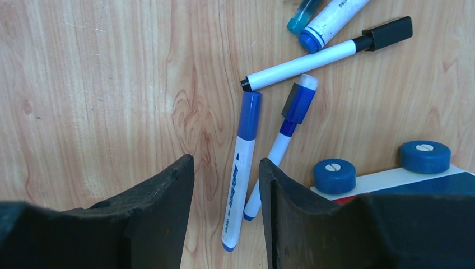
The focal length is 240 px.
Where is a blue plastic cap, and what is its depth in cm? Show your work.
Position in the image: (251, 97)
Edge pixels: (246, 139), (253, 92)
Span in the image = √((253 - 246)² + (139 - 92)²) = 48 px
Actual span ≈ 3.1 cm
Depth = focal length · actual span / span in the image = 240 · 3.1 / 48 = 15.5 cm
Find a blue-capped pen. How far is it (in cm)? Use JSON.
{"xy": [304, 89], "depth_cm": 14.4}
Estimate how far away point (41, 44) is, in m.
0.140
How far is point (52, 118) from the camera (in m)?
0.154
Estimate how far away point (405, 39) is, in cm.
15.2
